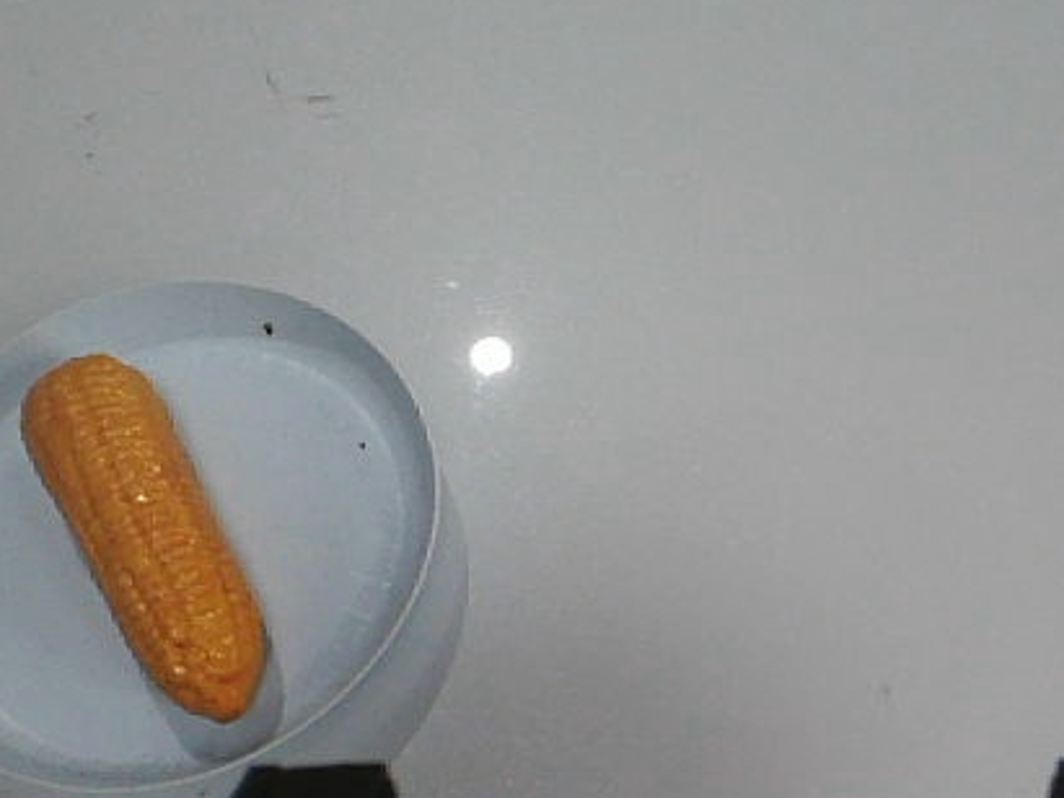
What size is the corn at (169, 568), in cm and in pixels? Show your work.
Actual size ≈ 13.1 cm
Edges: (62, 364), (244, 710)
Size in pixels = sqrt((244 - 62)^2 + (710 - 364)^2) = 391 px
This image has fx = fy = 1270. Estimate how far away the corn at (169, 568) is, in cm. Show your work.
Depth = focal length * actual size / size in pixels = 1270 * 13.1 / 391 = 42.5 cm
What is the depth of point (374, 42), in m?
0.532
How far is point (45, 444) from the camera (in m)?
0.412
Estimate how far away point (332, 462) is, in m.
0.454
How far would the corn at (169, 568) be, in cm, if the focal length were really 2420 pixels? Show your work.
Depth = focal length * actual size / size in pixels = 2420 * 13.1 / 391 = 81.1 cm
